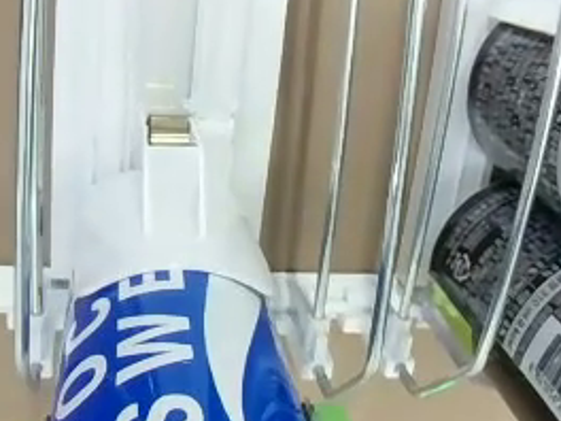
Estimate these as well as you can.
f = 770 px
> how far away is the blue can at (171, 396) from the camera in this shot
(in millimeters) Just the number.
124
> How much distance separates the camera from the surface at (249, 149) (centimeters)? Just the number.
22.8
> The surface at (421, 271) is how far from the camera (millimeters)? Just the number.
254
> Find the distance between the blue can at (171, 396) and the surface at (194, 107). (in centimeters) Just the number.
11.4
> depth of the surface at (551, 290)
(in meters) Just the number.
0.188
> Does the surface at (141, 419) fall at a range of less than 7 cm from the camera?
no
